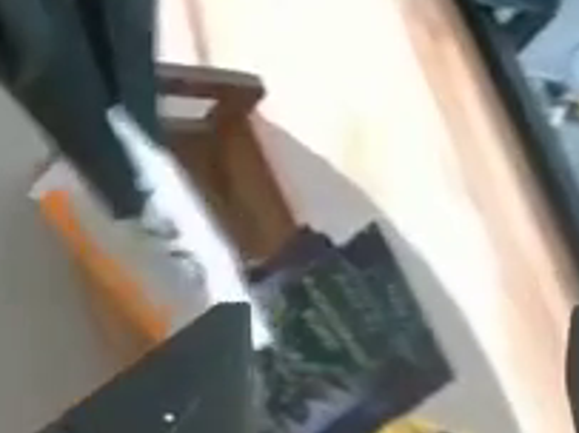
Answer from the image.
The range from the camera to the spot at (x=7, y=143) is 377 mm.
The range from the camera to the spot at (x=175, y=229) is 203 mm.
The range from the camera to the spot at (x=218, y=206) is 407 mm.
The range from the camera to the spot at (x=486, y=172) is 574 mm.
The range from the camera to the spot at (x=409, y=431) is 319 mm.
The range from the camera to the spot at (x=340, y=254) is 334 mm.
